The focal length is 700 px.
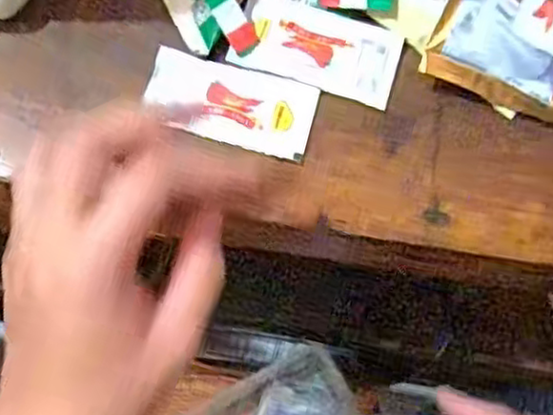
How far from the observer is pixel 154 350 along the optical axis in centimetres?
24.3

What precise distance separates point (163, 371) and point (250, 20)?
6.76 inches

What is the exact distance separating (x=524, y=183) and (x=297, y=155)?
106mm

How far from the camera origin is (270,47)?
0.334 metres

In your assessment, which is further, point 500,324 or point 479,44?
point 500,324

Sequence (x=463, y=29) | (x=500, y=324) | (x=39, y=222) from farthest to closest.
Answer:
1. (x=500, y=324)
2. (x=463, y=29)
3. (x=39, y=222)

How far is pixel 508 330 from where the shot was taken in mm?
707

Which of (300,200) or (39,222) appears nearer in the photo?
(39,222)

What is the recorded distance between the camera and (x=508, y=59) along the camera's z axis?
315 millimetres

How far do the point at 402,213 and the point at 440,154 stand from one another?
0.109 ft

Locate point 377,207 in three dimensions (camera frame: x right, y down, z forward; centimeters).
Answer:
(4.6, 0.0, 32.0)

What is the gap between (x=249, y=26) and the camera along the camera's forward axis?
1.096ft

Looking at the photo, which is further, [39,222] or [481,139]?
[481,139]

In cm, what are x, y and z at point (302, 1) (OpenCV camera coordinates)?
(1.3, -10.0, 34.2)

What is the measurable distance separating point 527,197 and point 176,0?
7.50 inches

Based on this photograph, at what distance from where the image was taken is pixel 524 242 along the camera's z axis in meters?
0.314

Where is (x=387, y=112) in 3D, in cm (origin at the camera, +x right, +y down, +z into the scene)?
(5.3, -4.5, 33.2)

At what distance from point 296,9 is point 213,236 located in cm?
13.6

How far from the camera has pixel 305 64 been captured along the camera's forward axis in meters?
0.332

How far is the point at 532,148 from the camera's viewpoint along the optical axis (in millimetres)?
327

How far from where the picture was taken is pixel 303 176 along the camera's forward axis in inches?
12.63

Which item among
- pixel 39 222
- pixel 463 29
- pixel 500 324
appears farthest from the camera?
pixel 500 324

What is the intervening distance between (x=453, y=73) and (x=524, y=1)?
0.046m
